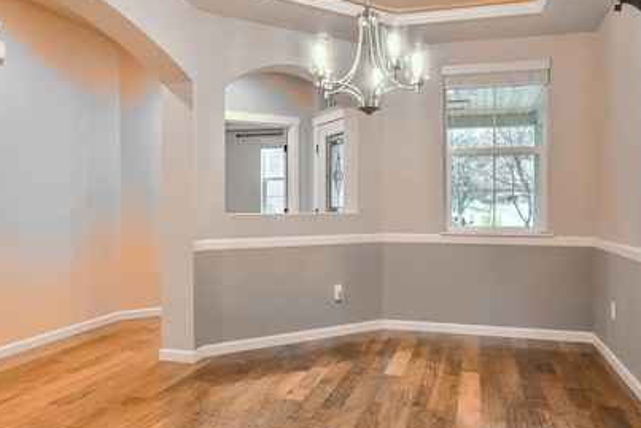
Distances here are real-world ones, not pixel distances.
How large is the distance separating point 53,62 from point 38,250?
4.94 feet

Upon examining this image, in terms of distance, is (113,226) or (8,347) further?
(113,226)

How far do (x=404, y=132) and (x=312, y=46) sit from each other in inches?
76.7

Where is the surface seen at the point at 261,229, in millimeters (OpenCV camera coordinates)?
(-450, 122, 4025)

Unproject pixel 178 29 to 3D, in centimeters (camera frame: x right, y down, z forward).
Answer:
(-94, -124, 347)

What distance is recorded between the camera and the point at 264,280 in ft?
13.3

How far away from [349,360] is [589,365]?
1.67 meters

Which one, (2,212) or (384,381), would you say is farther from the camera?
(2,212)

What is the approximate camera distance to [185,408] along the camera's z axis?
9.46 feet

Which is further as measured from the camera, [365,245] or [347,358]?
[365,245]

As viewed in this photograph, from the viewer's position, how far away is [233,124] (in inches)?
244

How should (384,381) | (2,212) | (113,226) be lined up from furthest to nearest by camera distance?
(113,226), (2,212), (384,381)

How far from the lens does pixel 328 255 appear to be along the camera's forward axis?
4.28 metres

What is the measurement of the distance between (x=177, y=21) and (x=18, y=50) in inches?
54.2

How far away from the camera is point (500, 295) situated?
422 cm

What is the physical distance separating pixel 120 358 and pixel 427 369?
220 cm

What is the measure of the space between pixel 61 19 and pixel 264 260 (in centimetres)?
259

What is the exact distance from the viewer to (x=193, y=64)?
3.65 m

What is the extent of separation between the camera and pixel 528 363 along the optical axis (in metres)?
3.52

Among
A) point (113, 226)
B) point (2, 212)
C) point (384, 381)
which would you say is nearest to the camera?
point (384, 381)

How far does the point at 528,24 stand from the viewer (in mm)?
3800

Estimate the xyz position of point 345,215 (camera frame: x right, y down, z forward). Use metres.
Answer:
(0.23, 0.01, 4.37)

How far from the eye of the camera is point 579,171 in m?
4.01
